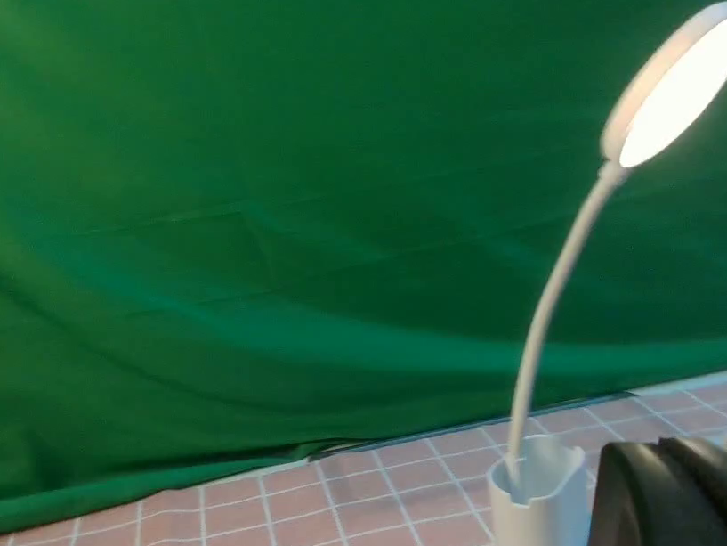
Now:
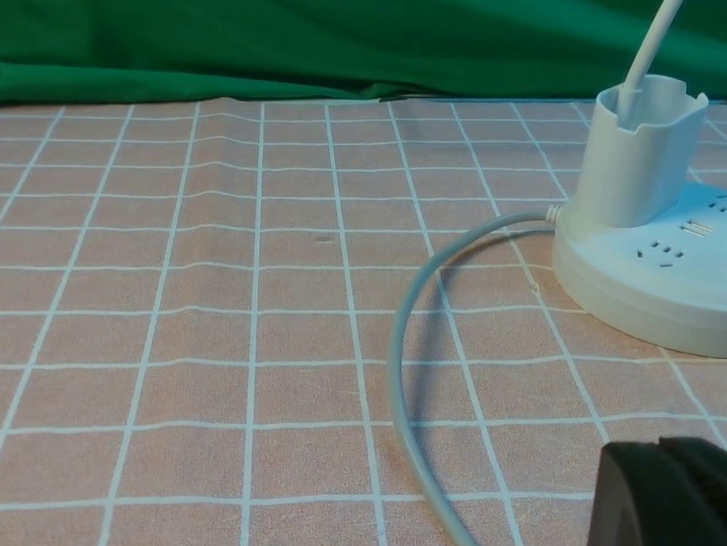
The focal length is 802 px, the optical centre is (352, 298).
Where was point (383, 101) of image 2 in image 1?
[311, 461]
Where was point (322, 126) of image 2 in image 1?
[259, 502]
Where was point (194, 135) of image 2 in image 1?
[139, 543]
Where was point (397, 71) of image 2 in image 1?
[319, 431]
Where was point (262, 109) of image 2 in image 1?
[200, 494]
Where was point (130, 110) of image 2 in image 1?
[76, 526]
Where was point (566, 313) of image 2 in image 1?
out of view
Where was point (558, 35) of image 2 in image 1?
[453, 373]
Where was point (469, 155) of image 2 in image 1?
[398, 509]
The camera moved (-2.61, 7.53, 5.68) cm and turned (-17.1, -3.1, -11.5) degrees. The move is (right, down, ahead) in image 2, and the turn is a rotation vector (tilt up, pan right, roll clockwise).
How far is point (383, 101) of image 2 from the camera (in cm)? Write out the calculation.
In image 1: (311, 461)
Lens distortion: small
With the camera's turn undone = (311, 461) rotated by (17.1, 3.1, 11.5) degrees = (347, 214)
Disparity in y = 214 - 101 = 113 px
Pixels from centre = 214 - 298 = -84 px
Depth = (focal length * move down - pixels from centre * move ahead) / disparity = (802 * 7.53 - (-84) * 5.68) / 113 = (6039.06 - (-477.12)) / 113 = 6516.18 / 113 = 57.7 cm
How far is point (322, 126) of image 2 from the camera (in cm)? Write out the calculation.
In image 1: (259, 502)
Lens distortion: small
With the camera's turn undone = (259, 502) rotated by (17.1, 3.1, 11.5) degrees = (291, 242)
Disparity in y = 242 - 126 = 116 px
Pixels from centre = 242 - 298 = -56 px
Depth = (focal length * move down - pixels from centre * move ahead) / disparity = (802 * 7.53 - (-56) * 5.68) / 116 = (6039.06 - (-318.08)) / 116 = 6357.14 / 116 = 54.8 cm
